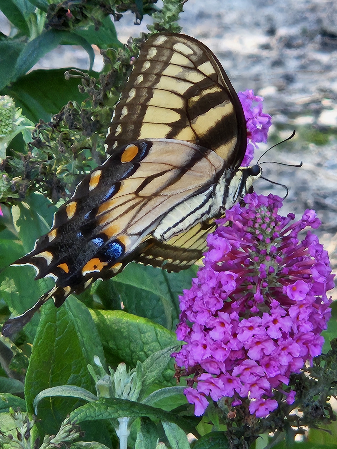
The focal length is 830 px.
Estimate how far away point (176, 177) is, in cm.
27.5
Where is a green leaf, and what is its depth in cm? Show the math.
Pixel: (61, 360)
Edge pixels: (42, 433), (74, 298)
Apparent span = sqrt((74 - 42)^2 + (433 - 298)^2) = 139 px
True span ≈ 3.9 cm
Distance from the camera = focal length * true span / apparent span = 830 * 3.9 / 139 = 23.3 cm
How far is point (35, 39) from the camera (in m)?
0.301
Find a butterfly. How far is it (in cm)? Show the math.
Pixel: (153, 172)
Edge pixels: (32, 311), (220, 64)
Apparent span = sqrt((220 - 32)^2 + (311 - 64)^2) = 310 px
True span ≈ 9.8 cm
Distance from the camera = focal length * true span / apparent span = 830 * 9.8 / 310 = 26.2 cm
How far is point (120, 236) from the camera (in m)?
0.269
